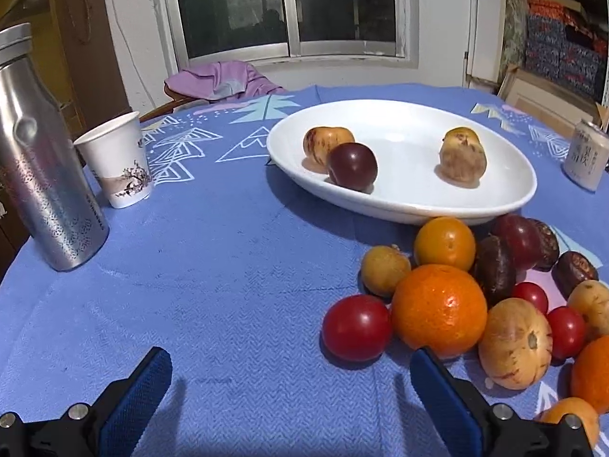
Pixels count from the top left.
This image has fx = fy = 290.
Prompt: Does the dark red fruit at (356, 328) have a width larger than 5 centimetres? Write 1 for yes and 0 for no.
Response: 0

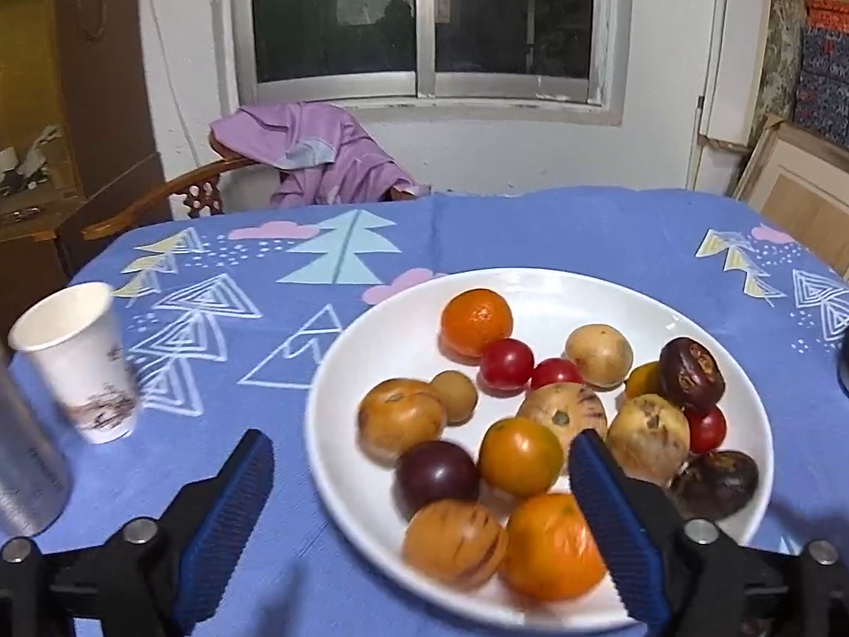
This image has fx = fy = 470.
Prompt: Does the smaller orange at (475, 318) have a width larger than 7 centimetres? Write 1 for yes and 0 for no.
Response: 0

